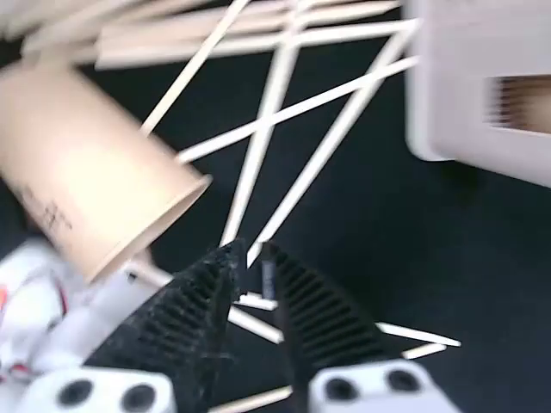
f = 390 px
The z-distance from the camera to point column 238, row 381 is 28 centimetres.
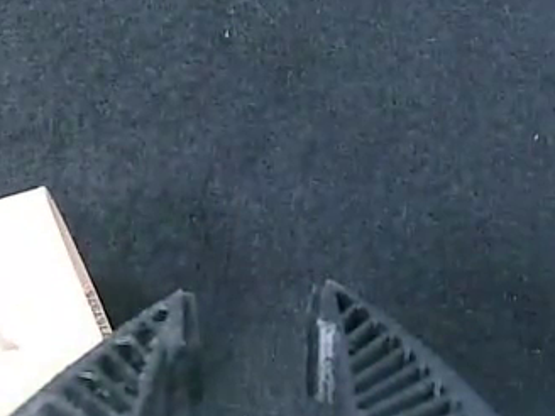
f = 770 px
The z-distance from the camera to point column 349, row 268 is 20 centimetres.
